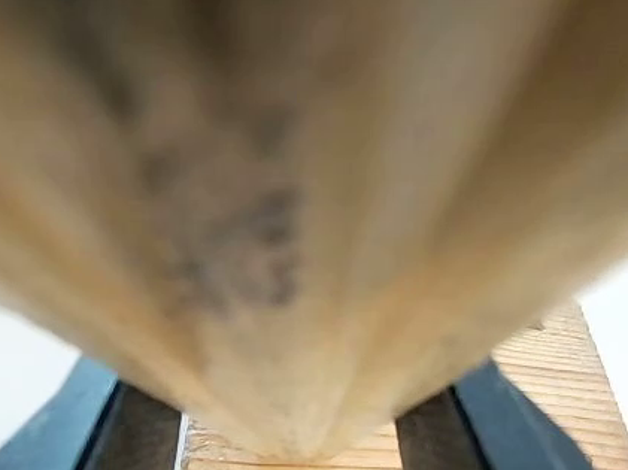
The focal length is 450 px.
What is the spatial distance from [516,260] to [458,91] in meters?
0.023

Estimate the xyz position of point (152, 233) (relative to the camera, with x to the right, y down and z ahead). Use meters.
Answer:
(-0.016, 0.000, 0.045)

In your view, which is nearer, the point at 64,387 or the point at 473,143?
the point at 473,143

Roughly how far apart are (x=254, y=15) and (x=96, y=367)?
58 mm

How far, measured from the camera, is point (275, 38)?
0.118 feet

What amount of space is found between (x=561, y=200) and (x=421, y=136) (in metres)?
0.017

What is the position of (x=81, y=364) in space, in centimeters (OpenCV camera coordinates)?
(-3.7, 2.1, 7.0)

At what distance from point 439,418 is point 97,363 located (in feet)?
0.178

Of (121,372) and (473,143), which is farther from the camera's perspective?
(121,372)

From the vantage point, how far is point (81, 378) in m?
0.067

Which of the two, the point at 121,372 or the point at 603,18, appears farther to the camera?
the point at 121,372

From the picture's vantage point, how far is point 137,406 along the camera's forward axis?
6.8cm

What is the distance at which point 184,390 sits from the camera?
0.222 ft

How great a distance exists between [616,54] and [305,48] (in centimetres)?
2.5

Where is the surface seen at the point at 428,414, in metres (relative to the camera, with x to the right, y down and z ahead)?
(0.019, 0.029, 0.071)

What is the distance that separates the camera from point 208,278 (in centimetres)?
5.0

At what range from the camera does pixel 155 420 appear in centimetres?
7.4

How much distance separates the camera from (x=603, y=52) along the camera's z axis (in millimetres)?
39

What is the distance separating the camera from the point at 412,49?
0.037 m

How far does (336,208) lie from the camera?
0.145 ft

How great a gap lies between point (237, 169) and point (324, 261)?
0.54 inches
